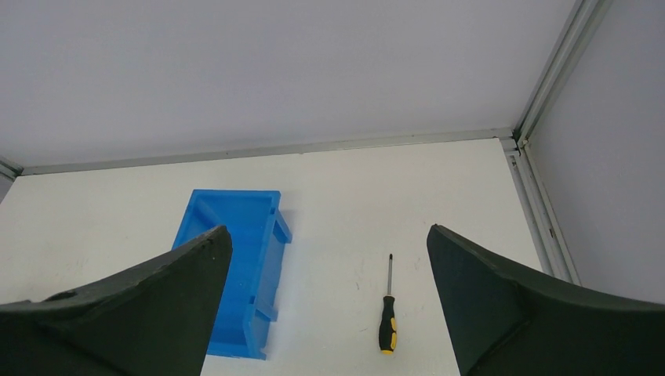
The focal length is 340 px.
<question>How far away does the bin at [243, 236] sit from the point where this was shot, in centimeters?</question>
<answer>62.8 cm</answer>
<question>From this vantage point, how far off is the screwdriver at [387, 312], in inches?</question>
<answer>20.0 in</answer>
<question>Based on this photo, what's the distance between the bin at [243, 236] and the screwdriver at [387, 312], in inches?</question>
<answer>11.5 in</answer>
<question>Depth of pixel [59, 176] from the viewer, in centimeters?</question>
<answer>78.3 cm</answer>
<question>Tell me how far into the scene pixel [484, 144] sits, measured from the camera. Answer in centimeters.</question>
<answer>66.5 cm</answer>
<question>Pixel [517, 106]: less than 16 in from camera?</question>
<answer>no</answer>
